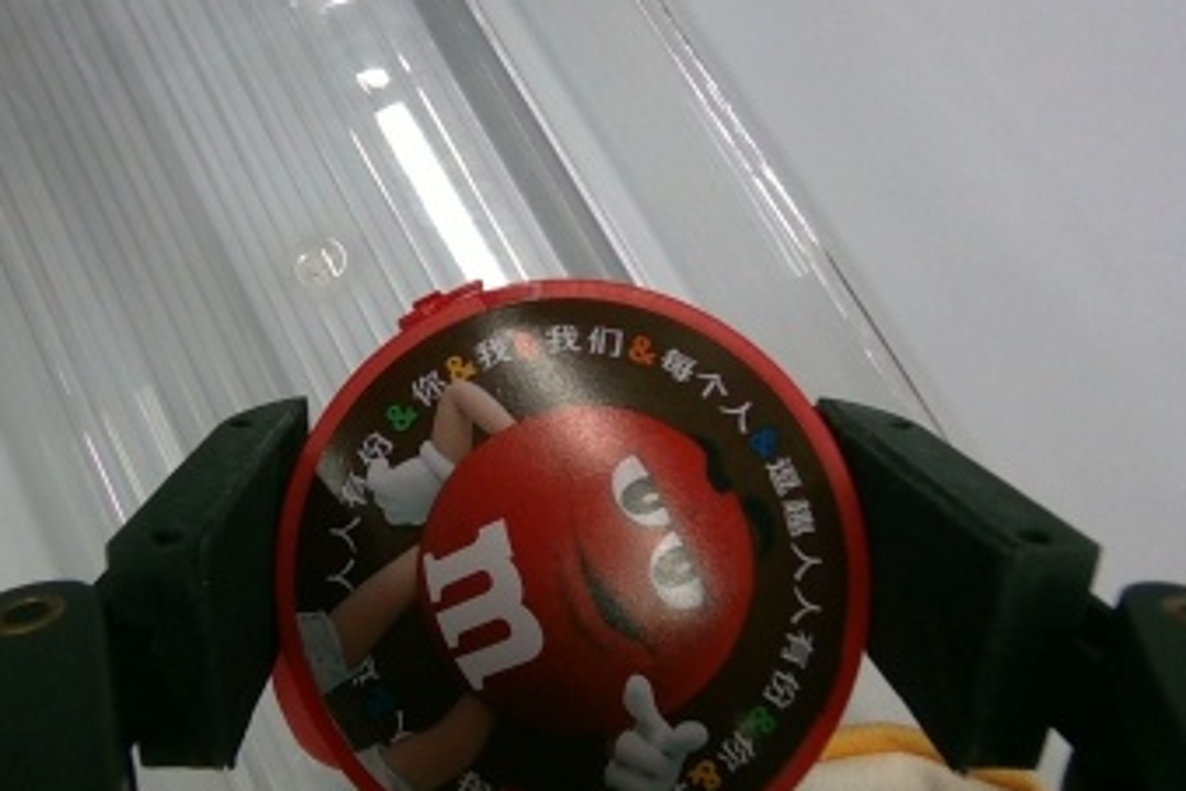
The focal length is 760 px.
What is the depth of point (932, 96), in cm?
22.4
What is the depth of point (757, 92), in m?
0.223
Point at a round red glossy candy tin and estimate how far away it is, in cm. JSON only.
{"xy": [575, 554], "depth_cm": 7.9}
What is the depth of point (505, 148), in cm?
21.6
